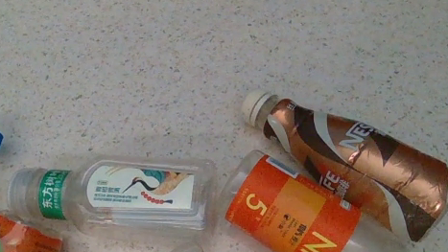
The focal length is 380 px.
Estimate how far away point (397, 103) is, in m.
0.329
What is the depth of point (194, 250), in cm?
26.1
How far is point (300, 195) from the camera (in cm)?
24.9
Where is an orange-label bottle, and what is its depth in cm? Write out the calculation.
Location: (294, 216)
Edge pixels: (242, 184), (342, 247)
Apparent span = √((342 - 242)² + (247 - 184)²) = 118 px
Actual span ≈ 7.5 cm
Distance from the camera = focal length · actual span / apparent span = 380 · 7.5 / 118 = 24.2 cm
